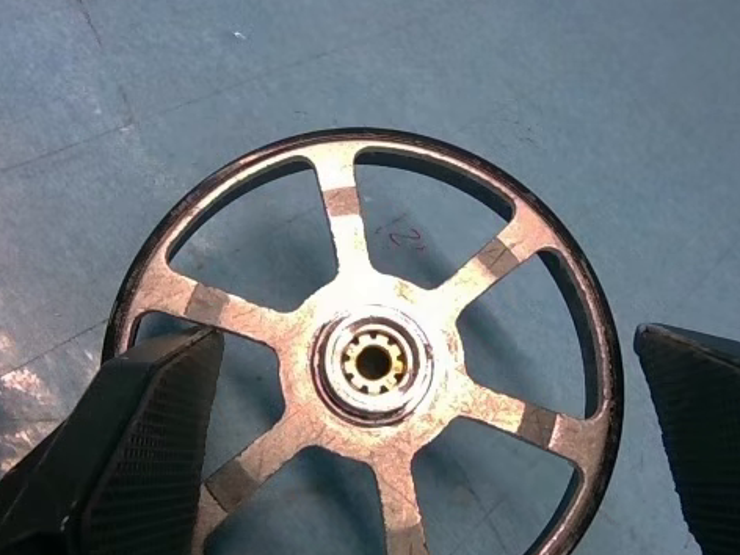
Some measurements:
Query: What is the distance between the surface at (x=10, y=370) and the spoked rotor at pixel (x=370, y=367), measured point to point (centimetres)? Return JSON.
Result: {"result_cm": 7}
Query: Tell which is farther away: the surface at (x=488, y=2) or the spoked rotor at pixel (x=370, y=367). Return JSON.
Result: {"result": "surface at (x=488, y=2)"}
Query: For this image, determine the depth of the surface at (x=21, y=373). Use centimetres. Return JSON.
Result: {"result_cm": 12}
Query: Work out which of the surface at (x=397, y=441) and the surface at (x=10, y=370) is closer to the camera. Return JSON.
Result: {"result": "surface at (x=397, y=441)"}
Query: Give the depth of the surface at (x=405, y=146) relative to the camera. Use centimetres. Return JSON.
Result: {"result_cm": 12}
